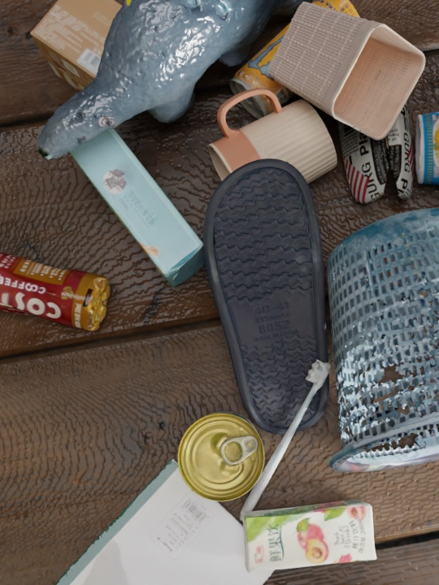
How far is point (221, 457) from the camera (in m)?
0.658
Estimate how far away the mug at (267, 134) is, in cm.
74.8
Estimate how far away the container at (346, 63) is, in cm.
71.3
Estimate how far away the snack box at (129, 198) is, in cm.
75.1
